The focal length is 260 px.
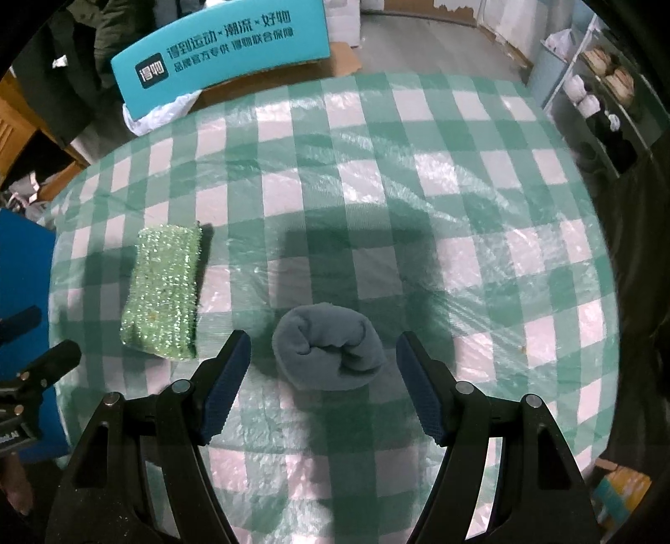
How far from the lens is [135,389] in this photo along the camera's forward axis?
0.158 m

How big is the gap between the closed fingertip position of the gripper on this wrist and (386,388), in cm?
5.7

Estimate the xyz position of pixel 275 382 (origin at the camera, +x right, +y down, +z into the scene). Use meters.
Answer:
(-0.032, 0.074, 0.156)

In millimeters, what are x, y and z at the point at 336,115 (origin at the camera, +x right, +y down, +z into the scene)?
(10, -126, 183)

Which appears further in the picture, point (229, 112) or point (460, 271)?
point (229, 112)

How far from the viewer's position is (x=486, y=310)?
5.88 inches

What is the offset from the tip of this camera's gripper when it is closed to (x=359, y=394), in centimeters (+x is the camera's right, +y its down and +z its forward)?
(2.1, 4.2, 1.9)

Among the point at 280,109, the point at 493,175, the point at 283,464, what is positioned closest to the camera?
the point at 283,464

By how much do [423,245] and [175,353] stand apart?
0.630ft

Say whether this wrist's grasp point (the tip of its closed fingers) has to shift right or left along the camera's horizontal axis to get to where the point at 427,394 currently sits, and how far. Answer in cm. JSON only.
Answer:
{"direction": "right", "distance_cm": 3.4}

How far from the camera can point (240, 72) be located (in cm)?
28.5

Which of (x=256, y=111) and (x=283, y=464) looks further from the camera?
(x=256, y=111)

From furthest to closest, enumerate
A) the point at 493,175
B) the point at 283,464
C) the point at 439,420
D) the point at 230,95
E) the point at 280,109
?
1. the point at 230,95
2. the point at 280,109
3. the point at 493,175
4. the point at 283,464
5. the point at 439,420

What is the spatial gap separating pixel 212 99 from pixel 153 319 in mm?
358

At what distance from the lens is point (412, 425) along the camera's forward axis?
137 millimetres

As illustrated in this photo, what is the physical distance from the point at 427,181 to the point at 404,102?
7.7 centimetres

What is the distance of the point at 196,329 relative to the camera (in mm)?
170

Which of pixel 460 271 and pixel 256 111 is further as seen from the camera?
pixel 256 111

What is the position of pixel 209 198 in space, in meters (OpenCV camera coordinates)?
(-0.093, -0.059, 0.189)

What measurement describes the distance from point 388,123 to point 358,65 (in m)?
0.335

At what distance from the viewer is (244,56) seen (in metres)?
0.263

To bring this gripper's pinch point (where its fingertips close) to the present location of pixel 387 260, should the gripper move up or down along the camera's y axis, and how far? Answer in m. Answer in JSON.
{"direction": "up", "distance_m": 0.044}

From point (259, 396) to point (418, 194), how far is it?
17.9 cm

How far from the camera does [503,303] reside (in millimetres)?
148

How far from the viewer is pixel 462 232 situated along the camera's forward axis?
163mm

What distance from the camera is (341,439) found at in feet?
0.459

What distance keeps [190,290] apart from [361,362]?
12.9 centimetres
